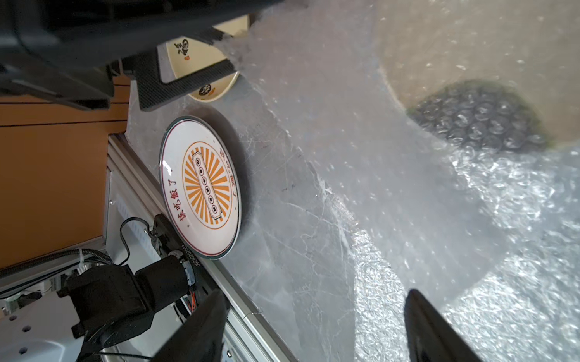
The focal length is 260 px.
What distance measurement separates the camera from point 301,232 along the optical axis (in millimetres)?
284

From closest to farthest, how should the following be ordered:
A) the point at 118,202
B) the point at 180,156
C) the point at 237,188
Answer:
the point at 237,188
the point at 180,156
the point at 118,202

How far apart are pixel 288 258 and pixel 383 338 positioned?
119mm

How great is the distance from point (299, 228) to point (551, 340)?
206mm

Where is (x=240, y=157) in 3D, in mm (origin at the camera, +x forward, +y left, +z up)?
(322, 58, 28)

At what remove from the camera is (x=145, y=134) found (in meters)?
0.47

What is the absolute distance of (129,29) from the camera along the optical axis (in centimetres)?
8.0

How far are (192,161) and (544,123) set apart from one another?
1.224 feet

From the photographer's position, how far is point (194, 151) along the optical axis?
0.37m

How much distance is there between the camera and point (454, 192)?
180mm

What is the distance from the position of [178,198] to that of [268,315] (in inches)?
8.21

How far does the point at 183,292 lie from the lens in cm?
42.5

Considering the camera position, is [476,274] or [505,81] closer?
[505,81]

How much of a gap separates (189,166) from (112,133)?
29.1cm

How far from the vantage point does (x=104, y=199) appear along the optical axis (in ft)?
2.12

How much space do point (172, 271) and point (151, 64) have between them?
32.1cm

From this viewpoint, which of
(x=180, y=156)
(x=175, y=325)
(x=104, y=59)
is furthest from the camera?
(x=175, y=325)

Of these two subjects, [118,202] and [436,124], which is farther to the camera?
[118,202]

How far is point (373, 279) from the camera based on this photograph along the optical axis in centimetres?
23.9

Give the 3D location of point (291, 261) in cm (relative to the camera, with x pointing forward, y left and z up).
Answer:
(30.3, -0.3, -8.3)

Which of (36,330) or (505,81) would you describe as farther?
(36,330)

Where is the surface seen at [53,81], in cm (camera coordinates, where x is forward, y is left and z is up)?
(10.0, 8.4, 3.4)

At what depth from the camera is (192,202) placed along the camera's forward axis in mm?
401
